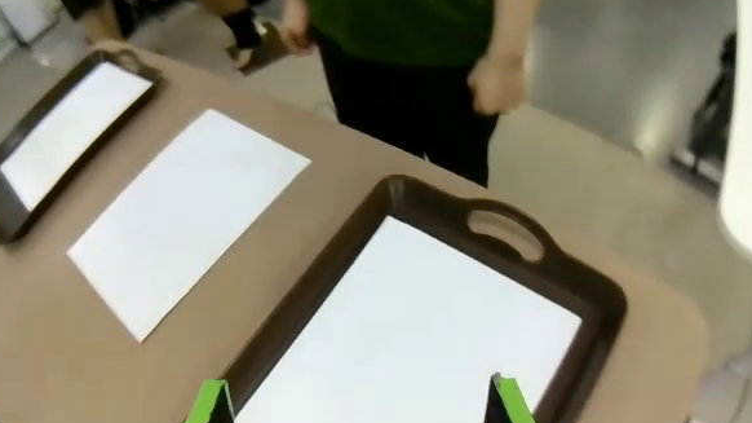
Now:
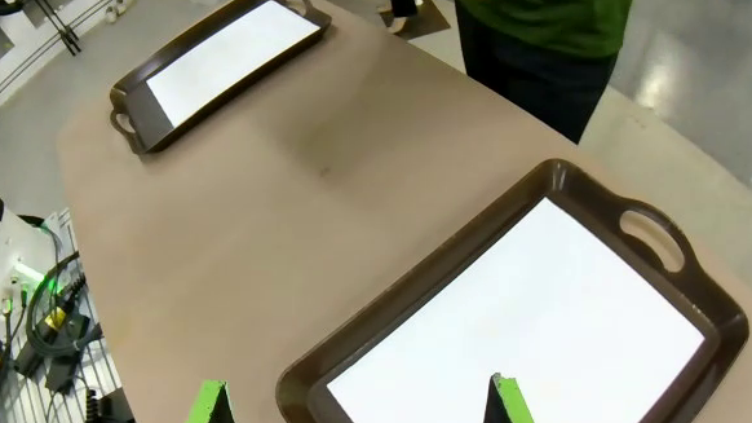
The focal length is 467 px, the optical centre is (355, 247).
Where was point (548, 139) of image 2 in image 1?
[386, 154]
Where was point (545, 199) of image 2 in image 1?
[388, 217]
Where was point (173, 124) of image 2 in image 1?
[28, 209]
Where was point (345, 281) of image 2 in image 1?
[209, 338]
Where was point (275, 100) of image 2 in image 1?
[119, 166]
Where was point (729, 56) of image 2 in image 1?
[580, 25]
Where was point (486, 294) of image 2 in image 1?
[346, 324]
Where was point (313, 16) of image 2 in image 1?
[145, 72]
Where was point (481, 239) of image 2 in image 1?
[331, 271]
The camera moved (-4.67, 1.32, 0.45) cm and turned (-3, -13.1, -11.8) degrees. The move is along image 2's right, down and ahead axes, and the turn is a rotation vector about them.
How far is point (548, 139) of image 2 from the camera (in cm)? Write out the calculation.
Same point in image 1: (386, 154)
Lens distortion: too large to triangulate
Estimated depth ≈ 51.4 cm
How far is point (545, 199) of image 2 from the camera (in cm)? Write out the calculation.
Same point in image 1: (388, 217)
Lens distortion: too large to triangulate
Estimated depth ≈ 46.7 cm
